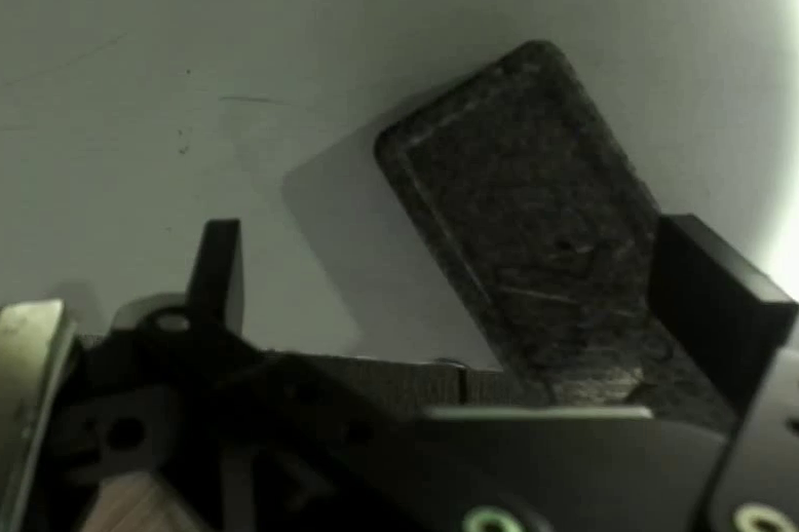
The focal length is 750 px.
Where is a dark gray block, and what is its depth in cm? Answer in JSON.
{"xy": [522, 210], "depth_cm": 17.6}
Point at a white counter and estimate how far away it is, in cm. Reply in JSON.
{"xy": [102, 167], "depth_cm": 22.3}
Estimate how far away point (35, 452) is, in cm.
8.7
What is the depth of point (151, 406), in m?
0.114
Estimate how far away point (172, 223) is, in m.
0.218
